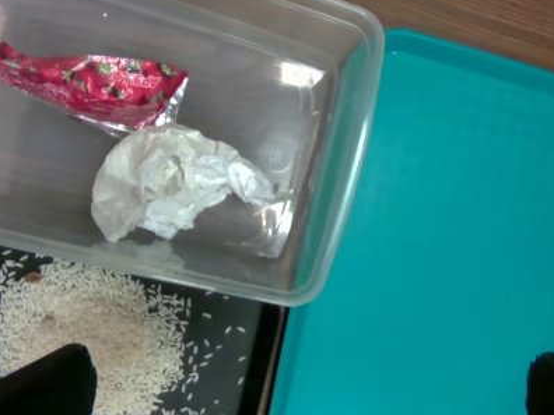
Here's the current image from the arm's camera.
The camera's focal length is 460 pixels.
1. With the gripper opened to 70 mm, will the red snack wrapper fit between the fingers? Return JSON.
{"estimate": true}
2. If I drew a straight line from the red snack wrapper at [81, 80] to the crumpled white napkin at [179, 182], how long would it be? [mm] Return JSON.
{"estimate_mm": 96}
